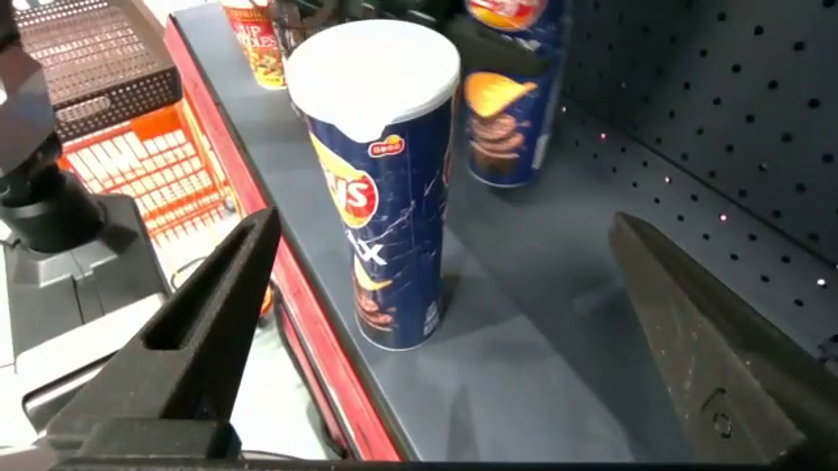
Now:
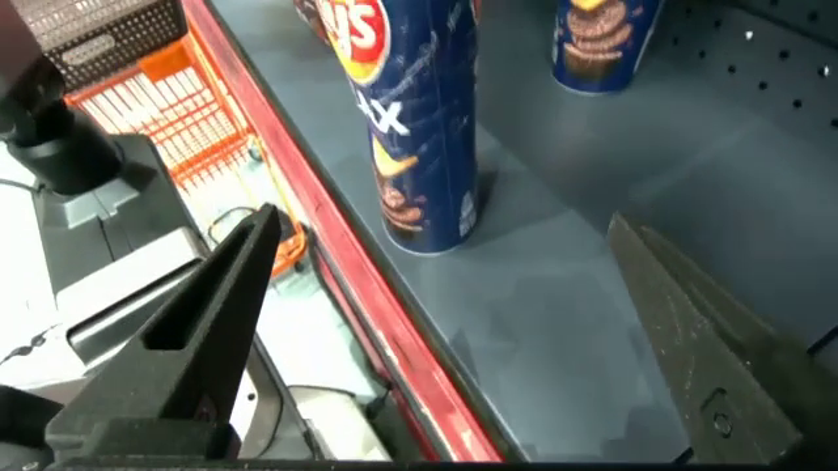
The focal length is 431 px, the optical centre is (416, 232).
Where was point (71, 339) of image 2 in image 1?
[26, 405]
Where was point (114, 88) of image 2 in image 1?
[101, 143]
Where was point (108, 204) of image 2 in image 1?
[84, 265]
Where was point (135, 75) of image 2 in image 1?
[124, 133]
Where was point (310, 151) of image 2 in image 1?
[294, 239]
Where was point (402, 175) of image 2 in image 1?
[378, 291]
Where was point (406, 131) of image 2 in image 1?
[384, 263]
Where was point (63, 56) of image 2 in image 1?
[58, 113]
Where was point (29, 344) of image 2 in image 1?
out of view
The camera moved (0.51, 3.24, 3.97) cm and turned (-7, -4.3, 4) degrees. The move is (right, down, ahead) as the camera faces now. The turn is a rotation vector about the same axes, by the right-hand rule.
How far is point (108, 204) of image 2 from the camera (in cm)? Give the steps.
Same point in image 1: (84, 265)
Lens distortion: small
Without the rotation = (84, 265) rotated by (7, 4.3, -4) degrees = (135, 233)
Parallax in y = 233 - 204 = 29 px
Pixels from centre = 233 - 232 = 1 px
Depth = (focal length * move down - pixels from centre * move ahead) / parallax = (431 * 3.24 - 1 * 3.97) / 29 = (1396.44 - 3.97) / 29 = 1392.47 / 29 = 48.0 cm
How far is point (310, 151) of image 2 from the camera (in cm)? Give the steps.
Same point in image 1: (294, 239)
Lens distortion: small
Without the rotation = (294, 239) rotated by (7, 4.3, -4) degrees = (327, 194)
Parallax in y = 194 - 151 = 43 px
Pixels from centre = 194 - 232 = -38 px
Depth = (focal length * move down - pixels from centre * move ahead) / parallax = (431 * 3.24 - (-38) * 3.97) / 43 = (1396.44 - (-150.86)) / 43 = 1547.3 / 43 = 36.0 cm
